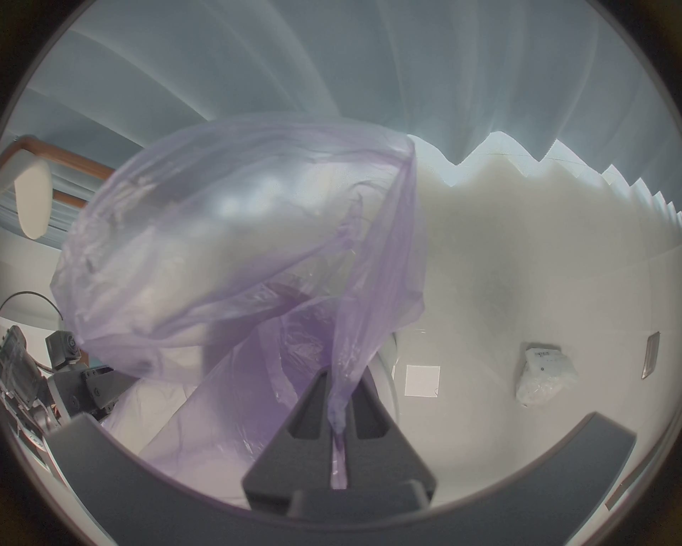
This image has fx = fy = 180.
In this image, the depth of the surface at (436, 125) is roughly 10.3 inches.
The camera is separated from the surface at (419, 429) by 10.6 inches.
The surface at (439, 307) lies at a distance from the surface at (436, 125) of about 13.4 inches.
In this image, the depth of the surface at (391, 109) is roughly 10.5 inches.
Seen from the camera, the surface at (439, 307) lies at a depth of 12.0 inches.
